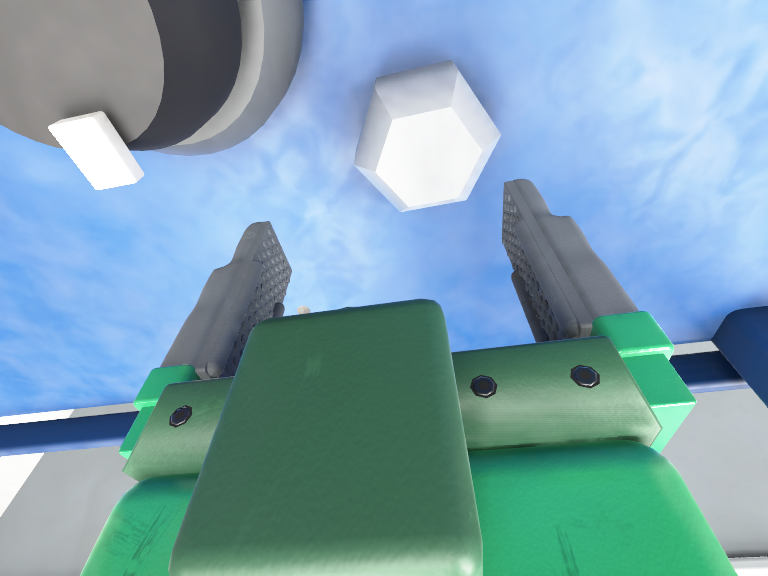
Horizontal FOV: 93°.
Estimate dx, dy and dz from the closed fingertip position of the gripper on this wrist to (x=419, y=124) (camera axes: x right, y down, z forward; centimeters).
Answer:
(1.4, -4.9, 1.0)

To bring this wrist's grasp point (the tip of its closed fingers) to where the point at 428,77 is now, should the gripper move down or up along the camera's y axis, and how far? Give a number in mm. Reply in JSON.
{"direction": "up", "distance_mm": 70}

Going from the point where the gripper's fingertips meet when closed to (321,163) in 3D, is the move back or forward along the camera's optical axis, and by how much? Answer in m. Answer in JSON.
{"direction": "forward", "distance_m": 0.059}

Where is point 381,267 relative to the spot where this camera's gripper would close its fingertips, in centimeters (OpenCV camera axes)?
(-0.4, 1.0, 11.2)

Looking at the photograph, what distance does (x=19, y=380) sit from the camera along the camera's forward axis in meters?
0.367

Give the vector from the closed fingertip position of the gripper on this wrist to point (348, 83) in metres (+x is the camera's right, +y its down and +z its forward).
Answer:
(-0.020, -0.080, 0.031)

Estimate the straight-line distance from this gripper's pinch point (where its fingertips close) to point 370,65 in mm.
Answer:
90

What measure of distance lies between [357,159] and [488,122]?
0.067 meters

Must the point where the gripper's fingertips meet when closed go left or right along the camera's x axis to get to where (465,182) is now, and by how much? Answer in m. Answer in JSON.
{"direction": "right", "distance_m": 0.039}

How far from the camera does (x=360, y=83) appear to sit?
7.37 inches

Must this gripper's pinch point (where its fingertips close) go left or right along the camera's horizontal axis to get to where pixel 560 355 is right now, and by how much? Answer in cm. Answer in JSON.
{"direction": "right", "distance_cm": 3.2}

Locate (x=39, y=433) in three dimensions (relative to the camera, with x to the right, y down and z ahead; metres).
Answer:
(-0.379, 0.160, 0.404)

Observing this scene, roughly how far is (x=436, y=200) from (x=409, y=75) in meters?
0.060

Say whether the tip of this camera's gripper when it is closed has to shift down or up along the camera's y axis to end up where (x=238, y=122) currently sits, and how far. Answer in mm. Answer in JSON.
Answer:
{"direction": "up", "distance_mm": 52}

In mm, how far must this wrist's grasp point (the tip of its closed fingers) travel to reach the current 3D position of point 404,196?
42

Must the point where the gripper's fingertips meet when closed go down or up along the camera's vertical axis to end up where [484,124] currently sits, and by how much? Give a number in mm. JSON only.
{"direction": "up", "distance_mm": 53}

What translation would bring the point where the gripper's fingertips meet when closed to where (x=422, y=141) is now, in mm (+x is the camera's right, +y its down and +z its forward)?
(16, -44, 15)

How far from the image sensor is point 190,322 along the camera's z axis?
112mm

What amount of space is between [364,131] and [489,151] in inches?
2.49

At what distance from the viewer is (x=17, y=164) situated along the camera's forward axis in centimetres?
21.6
